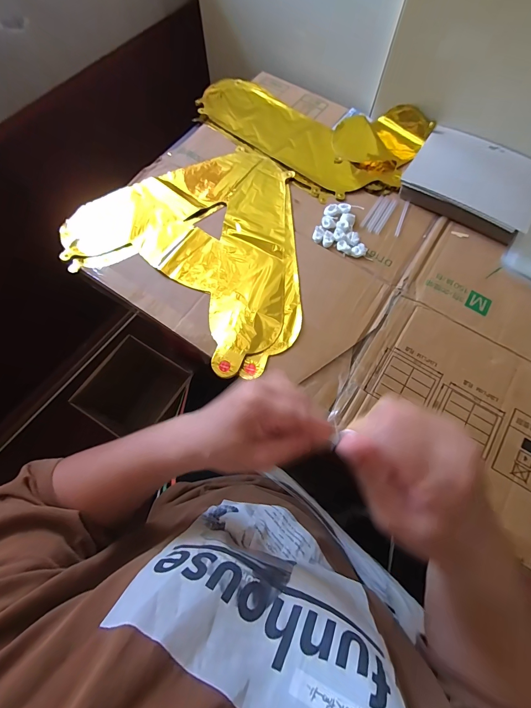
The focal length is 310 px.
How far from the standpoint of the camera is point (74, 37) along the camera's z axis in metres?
0.711

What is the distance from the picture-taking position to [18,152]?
74.2 centimetres

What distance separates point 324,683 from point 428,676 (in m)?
0.119

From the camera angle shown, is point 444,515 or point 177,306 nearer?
point 444,515

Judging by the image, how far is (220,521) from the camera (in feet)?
1.061

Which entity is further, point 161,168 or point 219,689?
point 161,168

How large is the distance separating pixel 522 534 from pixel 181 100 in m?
1.317

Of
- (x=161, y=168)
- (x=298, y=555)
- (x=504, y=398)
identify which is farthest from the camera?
(x=161, y=168)

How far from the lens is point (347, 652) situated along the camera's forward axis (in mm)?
222

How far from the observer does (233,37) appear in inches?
29.53

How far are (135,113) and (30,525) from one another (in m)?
1.107

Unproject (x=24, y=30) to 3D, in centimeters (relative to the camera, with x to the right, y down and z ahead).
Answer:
(-48.1, -64.5, 62.3)

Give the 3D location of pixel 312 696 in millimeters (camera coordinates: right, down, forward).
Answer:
(30, 218, 199)

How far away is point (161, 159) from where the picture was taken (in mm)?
588

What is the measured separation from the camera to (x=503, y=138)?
587mm

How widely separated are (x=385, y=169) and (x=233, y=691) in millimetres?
698

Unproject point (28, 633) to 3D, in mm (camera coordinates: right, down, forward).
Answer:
(-134, 158, 177)

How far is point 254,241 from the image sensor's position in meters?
0.503

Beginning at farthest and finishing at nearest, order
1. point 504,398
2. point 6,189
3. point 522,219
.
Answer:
point 6,189 → point 522,219 → point 504,398

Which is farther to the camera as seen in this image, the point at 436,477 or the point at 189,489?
the point at 189,489

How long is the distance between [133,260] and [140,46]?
2.479 ft

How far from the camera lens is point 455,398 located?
42.6 cm

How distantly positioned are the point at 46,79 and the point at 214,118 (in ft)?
1.423
